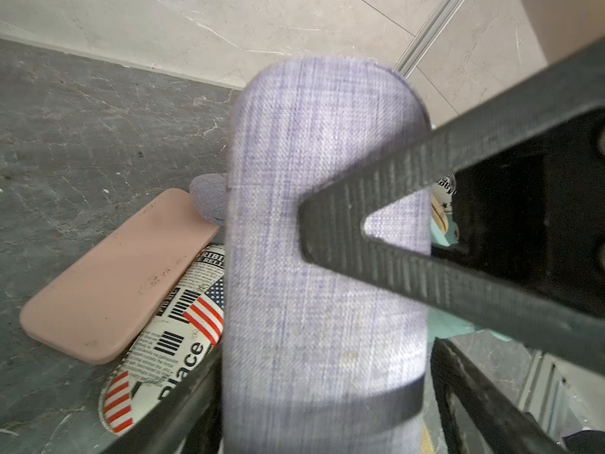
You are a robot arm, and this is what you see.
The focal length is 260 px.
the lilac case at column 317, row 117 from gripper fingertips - 3.2 in
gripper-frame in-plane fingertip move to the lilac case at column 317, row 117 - left 0.2 in, then up 3.1 in
